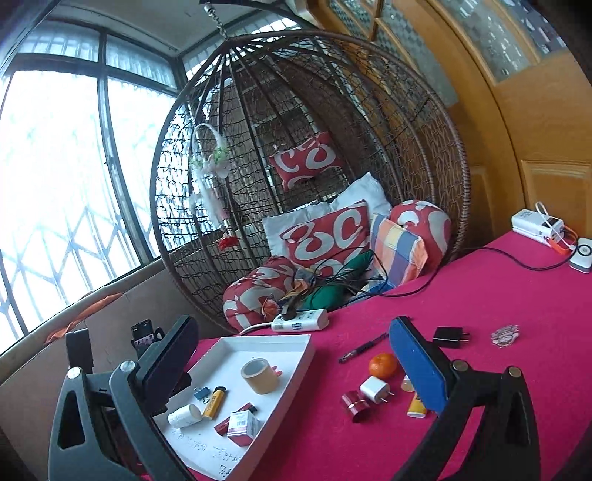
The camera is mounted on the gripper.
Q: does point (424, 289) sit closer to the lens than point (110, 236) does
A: yes
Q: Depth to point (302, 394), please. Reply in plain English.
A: The distance between the camera and point (302, 394) comes out to 30.7 centimetres.
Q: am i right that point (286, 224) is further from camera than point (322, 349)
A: yes
